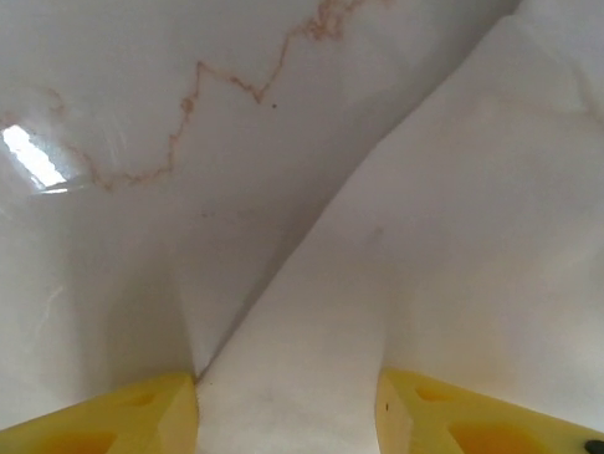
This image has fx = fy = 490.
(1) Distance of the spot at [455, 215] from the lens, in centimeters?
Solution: Looks like 8.6 centimeters.
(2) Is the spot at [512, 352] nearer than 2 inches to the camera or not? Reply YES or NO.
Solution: NO
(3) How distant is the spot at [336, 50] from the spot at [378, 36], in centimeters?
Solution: Around 0.7 centimeters, point to point.
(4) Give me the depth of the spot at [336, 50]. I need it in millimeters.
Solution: Estimated at 75 millimeters.
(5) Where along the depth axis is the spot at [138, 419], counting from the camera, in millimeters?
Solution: Somewhere near 72 millimeters.
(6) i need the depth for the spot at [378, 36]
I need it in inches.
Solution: Roughly 2.9 inches.
